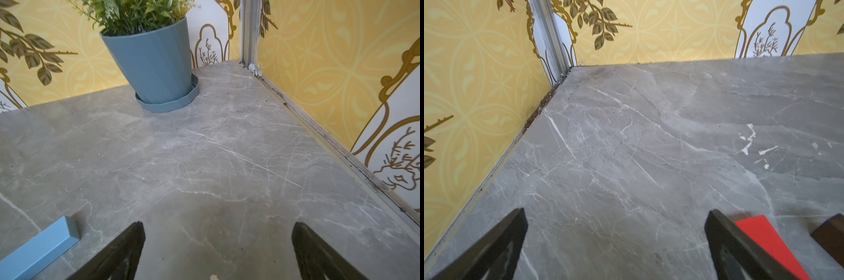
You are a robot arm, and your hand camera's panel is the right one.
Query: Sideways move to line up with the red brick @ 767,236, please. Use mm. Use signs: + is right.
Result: 134
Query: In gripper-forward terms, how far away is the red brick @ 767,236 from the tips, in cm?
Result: 3.6
